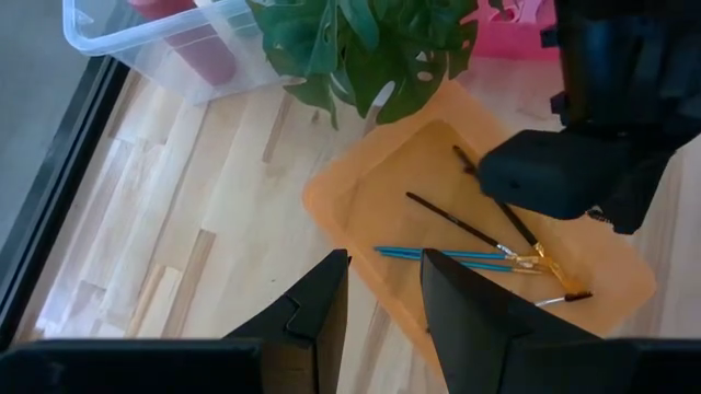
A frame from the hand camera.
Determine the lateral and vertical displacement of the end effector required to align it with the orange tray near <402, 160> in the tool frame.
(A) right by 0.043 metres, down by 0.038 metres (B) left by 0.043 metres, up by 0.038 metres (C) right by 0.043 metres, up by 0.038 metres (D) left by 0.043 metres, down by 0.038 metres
(A) right by 0.043 metres, down by 0.038 metres
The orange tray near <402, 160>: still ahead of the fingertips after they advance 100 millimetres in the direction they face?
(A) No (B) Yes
(B) Yes
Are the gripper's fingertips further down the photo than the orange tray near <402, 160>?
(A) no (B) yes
(B) yes
